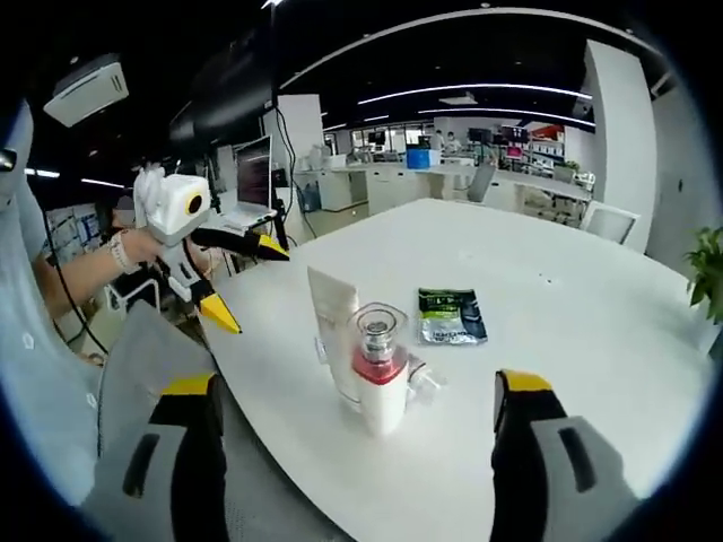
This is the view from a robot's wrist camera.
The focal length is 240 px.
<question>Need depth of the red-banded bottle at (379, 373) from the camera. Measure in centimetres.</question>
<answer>16.5 cm</answer>
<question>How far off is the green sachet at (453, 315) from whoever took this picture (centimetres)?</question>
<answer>38.3 cm</answer>
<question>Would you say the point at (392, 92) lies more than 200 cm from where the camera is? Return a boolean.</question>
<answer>True</answer>
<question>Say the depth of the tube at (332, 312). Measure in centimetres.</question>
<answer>19.1 cm</answer>
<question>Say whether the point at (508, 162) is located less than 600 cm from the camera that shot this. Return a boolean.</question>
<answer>True</answer>
